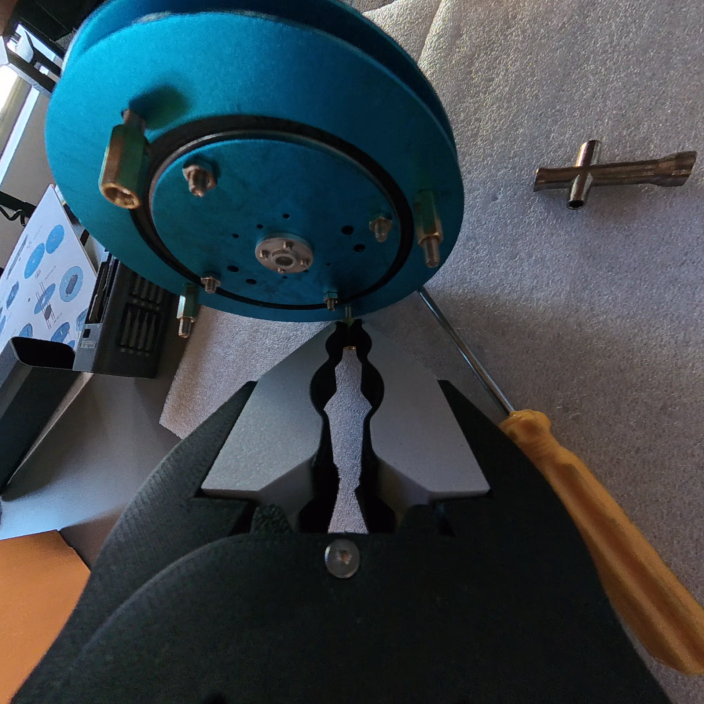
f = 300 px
**whats closer to the camera the dark box at x=38, y=388 or the instruction sheet at x=41, y=267
[1] the dark box
[2] the instruction sheet**
[1]

**Estimate how far from the lens the yellow-handled screwdriver at x=594, y=514 is.
[1] 17 centimeters
[2] 2 centimeters
[3] 4 centimeters
[4] 9 centimeters**
[4]

**As seen in the photo, which lies farther from the camera: the black bit case at x=133, y=327 or the white foam mat at x=571, y=305?
[1] the black bit case
[2] the white foam mat**
[1]

**Distance from camera to the blue round metal disc assembly at x=247, y=160: does it exceed 15 centimeters?
[1] No
[2] Yes**
[1]

**How much distance separates the camera from the small brass standoff at x=348, y=321?
[1] 13 centimeters
[2] 7 centimeters
[3] 24 centimeters
[4] 43 centimeters**
[1]

